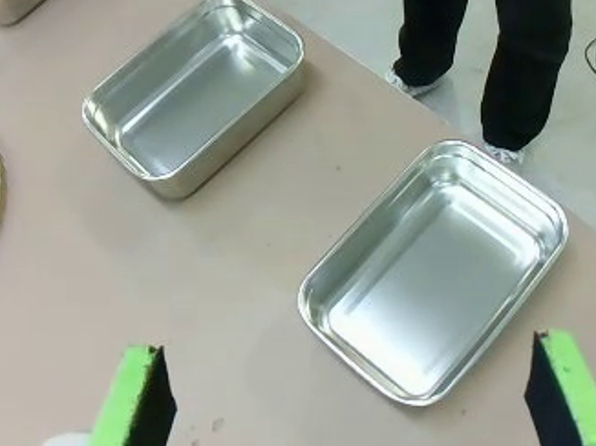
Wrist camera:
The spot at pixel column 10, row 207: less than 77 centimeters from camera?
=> yep
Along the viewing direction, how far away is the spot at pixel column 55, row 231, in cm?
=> 57.1 centimeters
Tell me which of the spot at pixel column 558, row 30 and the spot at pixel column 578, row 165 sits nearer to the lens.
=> the spot at pixel column 558, row 30
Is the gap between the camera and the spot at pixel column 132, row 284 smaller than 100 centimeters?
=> yep
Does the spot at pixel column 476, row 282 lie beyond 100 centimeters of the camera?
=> nope
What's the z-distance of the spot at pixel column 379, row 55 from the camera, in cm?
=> 169.9 centimeters
